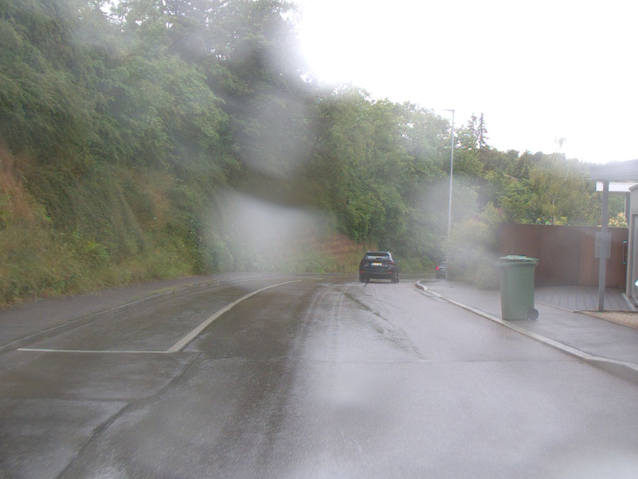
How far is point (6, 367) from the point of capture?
7.37 meters

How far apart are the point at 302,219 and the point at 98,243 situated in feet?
121

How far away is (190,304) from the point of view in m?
14.7

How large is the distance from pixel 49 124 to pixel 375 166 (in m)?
58.7

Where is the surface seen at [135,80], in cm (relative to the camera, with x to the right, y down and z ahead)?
(-626, -519, 2369)

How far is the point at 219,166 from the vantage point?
36.3 meters

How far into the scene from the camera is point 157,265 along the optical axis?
2188cm

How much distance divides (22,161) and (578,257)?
15.6 meters

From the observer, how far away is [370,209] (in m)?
62.7

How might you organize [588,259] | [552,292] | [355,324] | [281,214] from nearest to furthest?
[355,324], [552,292], [588,259], [281,214]

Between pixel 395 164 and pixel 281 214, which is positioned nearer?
pixel 281 214

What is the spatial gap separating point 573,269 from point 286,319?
12236 millimetres

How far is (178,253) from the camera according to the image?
25.6 metres

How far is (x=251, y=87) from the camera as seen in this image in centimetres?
4220

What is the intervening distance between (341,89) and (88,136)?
142 ft

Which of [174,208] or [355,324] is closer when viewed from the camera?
[355,324]

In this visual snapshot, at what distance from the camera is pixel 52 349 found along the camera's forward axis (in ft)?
28.4

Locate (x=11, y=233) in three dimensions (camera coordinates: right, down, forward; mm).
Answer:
(-5530, -108, 12605)

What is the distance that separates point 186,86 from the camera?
29.7 meters

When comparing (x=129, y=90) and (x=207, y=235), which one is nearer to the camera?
(x=129, y=90)

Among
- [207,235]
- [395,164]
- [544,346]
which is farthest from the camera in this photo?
[395,164]

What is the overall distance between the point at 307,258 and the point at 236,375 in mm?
41437

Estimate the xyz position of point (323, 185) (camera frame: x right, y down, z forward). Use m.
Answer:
(0.37, -4.24, 56.90)
